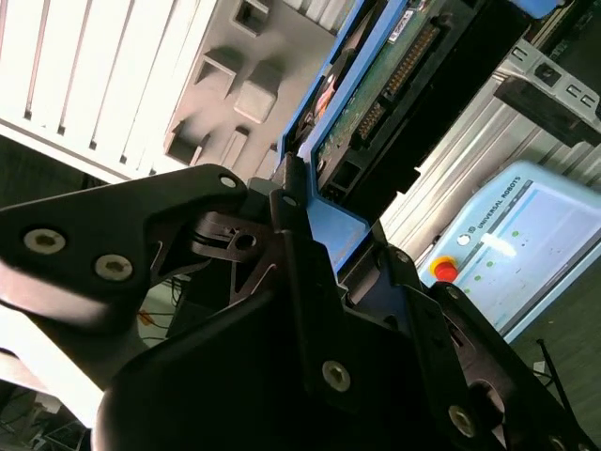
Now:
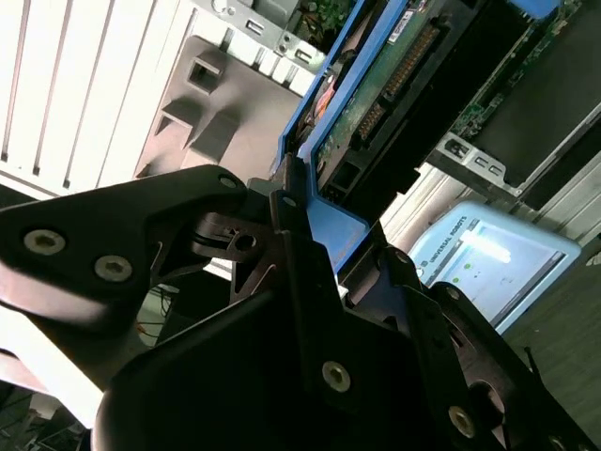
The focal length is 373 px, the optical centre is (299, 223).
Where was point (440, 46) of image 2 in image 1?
moved
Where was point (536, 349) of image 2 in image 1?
[551, 339]
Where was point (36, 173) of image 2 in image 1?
[61, 132]
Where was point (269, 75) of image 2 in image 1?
[317, 21]
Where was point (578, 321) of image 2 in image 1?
[593, 312]
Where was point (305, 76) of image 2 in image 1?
hidden
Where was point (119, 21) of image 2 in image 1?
out of view
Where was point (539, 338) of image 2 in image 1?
[553, 330]
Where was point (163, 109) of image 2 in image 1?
[205, 54]
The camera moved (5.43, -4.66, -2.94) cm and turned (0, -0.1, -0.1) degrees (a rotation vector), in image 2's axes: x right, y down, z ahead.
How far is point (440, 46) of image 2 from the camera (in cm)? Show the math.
Match in image 1: it moved, so can't triangulate
Depth by eye ≈ 11.1 cm
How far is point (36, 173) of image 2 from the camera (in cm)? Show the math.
Match in image 1: (61, 132)
Lens distortion: small
Corrected for the turn = (61, 132) rotated by (0, 0.1, 0.1) degrees = (62, 132)
Shift in y = 132 - 173 = -41 px
Pixels from centre = 132 - 223 = -91 px
Depth = (focal length · move down - pixels from centre · move ahead) / shift = (373 · (-4.66) - (-91) · (-2.94)) / (-41) = (-1738.18 - 267.54) / (-41) = -2005.72 / (-41) = 48.9 cm
